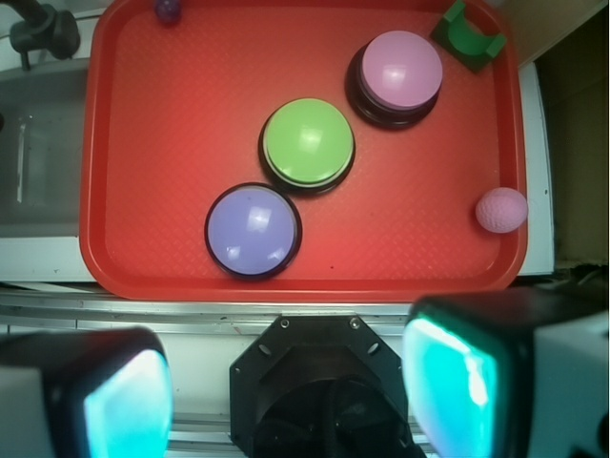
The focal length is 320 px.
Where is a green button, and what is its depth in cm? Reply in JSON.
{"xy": [307, 146], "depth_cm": 25.9}
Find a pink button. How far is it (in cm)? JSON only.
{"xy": [400, 71], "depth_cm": 26.1}
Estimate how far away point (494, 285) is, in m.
0.28
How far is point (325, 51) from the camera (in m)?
0.30
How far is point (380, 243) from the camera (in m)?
0.29
